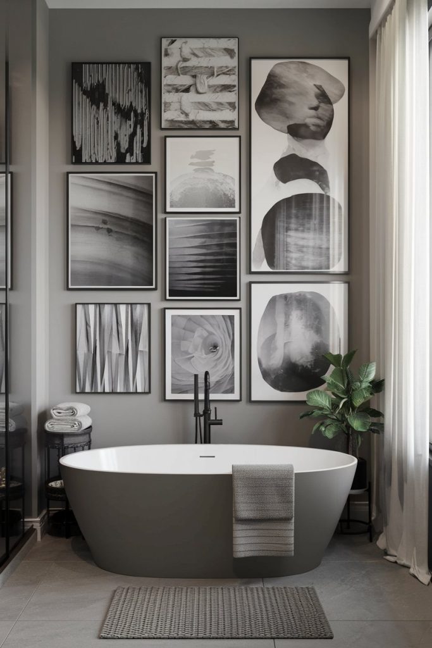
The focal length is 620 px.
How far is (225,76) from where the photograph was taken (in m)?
3.99

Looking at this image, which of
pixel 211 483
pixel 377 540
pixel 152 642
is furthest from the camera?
pixel 377 540

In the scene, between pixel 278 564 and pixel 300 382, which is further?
pixel 300 382

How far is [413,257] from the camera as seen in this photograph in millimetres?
3164

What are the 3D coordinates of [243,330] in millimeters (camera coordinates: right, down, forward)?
(176, 43, 4027)

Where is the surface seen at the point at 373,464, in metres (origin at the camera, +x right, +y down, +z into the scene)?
(1.00, 0.89, 3.96)

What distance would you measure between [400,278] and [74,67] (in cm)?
246

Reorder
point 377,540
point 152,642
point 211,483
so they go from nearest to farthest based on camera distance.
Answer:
point 152,642 → point 211,483 → point 377,540

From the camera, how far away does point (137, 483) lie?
9.79 ft

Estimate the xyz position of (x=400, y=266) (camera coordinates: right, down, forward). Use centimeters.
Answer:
(98, -31, 329)

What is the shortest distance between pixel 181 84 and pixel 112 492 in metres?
2.57

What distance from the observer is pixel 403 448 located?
3.24m

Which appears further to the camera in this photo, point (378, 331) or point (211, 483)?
point (378, 331)

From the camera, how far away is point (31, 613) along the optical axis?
2.75m

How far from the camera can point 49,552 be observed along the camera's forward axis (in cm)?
348

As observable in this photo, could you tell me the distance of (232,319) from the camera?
4016 mm

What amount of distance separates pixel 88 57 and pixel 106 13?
0.31 metres

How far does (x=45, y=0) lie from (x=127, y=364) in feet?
7.76

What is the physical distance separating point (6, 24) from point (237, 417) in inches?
103

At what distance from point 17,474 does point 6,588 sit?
602mm

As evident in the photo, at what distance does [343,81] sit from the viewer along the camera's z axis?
399 cm

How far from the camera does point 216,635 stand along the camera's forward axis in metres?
2.55
